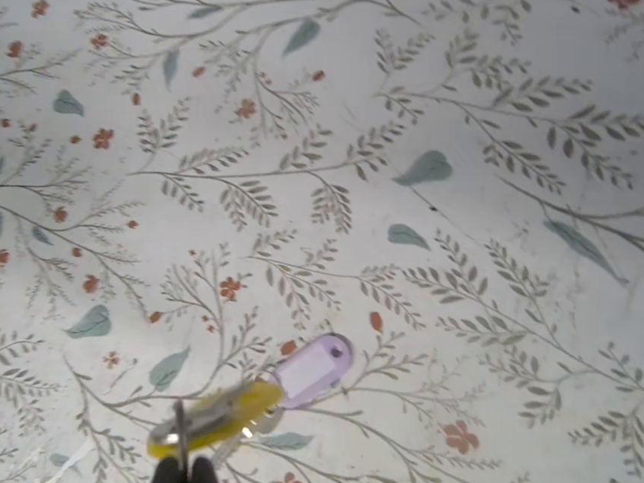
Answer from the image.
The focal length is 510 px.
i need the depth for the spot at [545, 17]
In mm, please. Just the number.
337

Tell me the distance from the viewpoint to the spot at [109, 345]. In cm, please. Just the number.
30.7

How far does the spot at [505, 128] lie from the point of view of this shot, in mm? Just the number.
323

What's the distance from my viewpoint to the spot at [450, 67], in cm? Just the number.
33.4

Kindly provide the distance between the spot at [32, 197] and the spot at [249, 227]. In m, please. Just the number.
0.167

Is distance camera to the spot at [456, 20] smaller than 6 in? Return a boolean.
False

